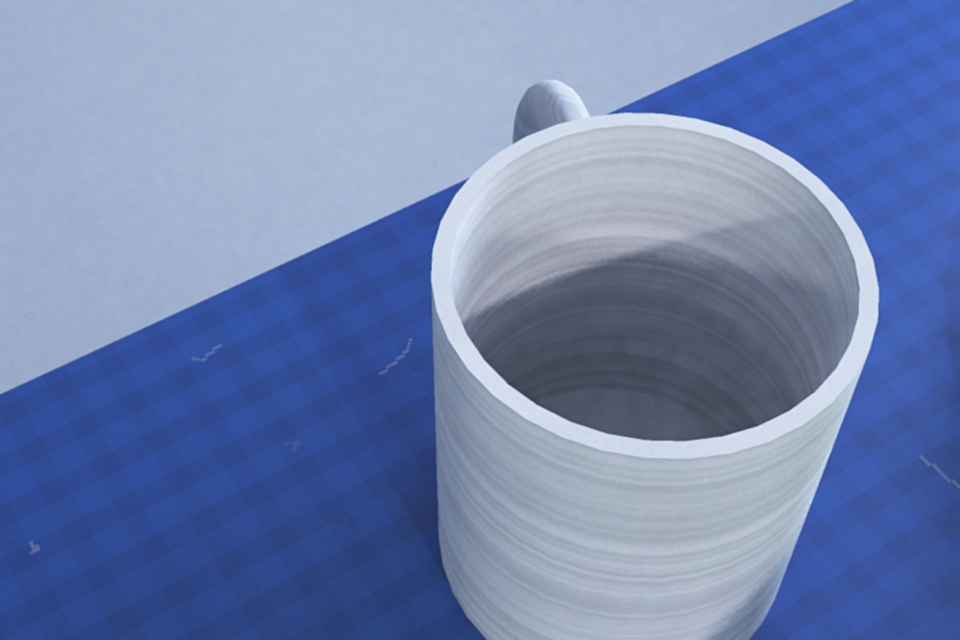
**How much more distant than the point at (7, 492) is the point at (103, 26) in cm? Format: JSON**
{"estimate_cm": 125.3}

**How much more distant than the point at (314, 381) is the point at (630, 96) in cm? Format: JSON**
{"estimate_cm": 117.4}

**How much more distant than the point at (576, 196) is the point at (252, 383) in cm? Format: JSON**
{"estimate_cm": 5.8}

